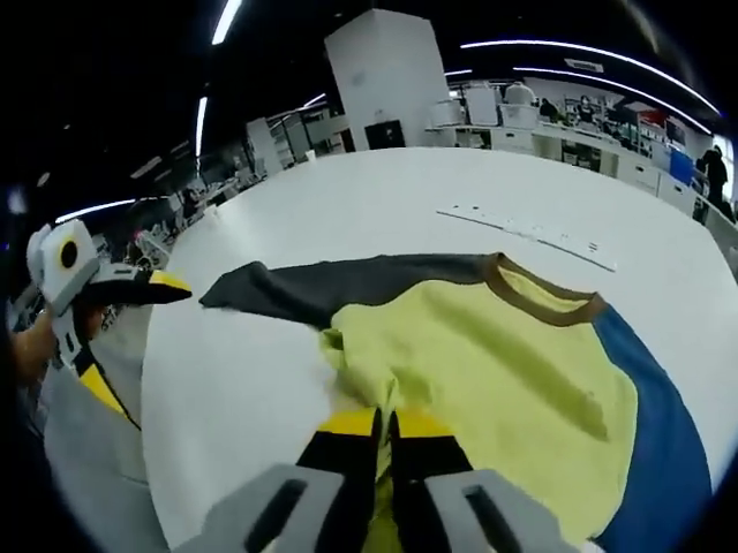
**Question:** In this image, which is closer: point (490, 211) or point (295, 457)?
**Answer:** Point (295, 457)

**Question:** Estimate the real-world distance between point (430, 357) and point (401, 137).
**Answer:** 260.7 cm

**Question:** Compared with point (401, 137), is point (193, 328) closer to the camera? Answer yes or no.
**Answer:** Yes

